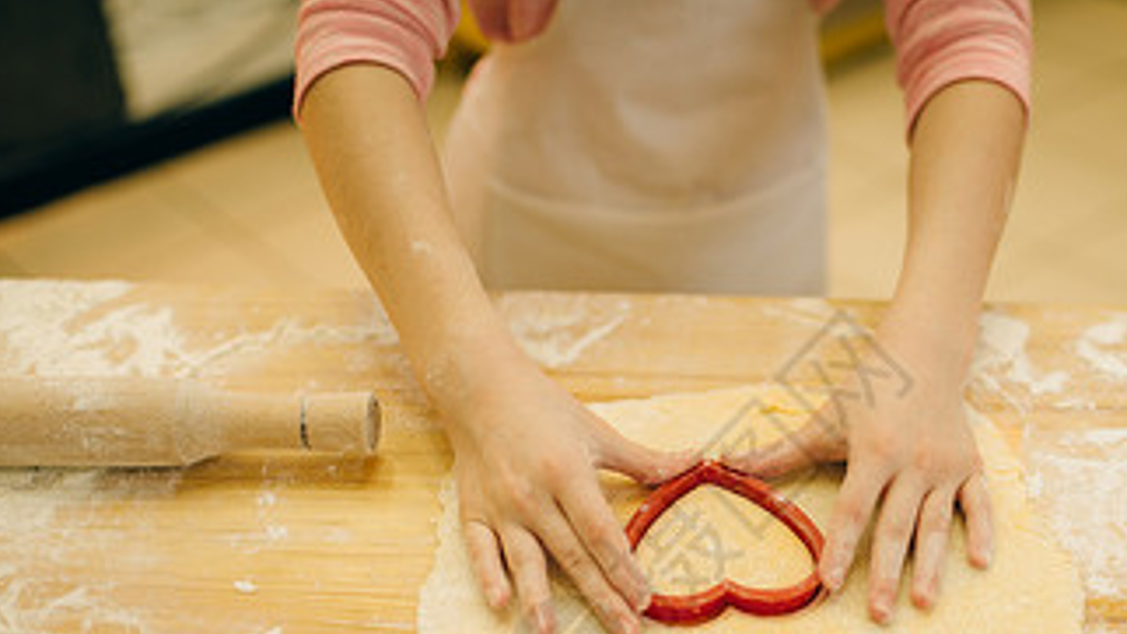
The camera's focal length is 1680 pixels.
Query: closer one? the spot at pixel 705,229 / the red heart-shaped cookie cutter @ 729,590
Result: The red heart-shaped cookie cutter @ 729,590 is closer to the camera.
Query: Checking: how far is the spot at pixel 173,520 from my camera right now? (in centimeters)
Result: It's 74.8 centimeters away.
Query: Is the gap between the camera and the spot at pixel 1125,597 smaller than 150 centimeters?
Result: yes
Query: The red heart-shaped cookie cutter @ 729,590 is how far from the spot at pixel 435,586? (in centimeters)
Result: It's about 12.5 centimeters.
